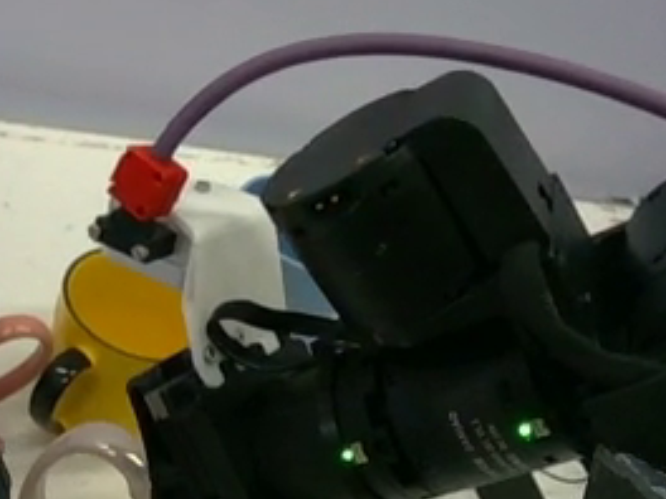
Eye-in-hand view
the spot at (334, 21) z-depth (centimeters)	83.2
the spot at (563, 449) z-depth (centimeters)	27.8
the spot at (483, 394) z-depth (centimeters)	27.7
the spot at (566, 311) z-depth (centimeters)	26.6
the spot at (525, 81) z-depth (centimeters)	96.0
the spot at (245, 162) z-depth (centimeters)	83.9
